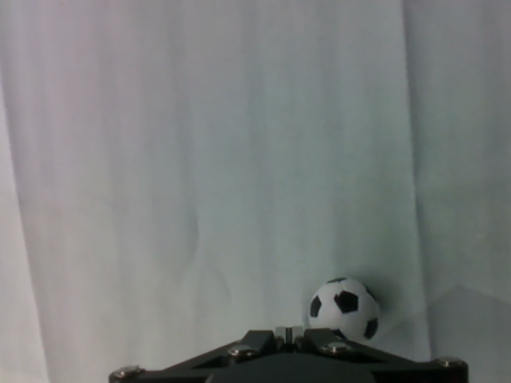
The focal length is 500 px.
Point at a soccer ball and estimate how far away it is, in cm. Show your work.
Location: (343, 306)
Endpoints: (314, 296), (378, 319)
Apparent size = sqrt((378 - 314)**2 + (319 - 296)**2) = 68 px
Real size ~ 3.3 cm
Distance = focal length * real size / apparent size = 500 * 3.3 / 68 = 24.3 cm
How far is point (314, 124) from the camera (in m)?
0.259
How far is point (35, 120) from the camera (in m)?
0.275
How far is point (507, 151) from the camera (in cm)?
24.9
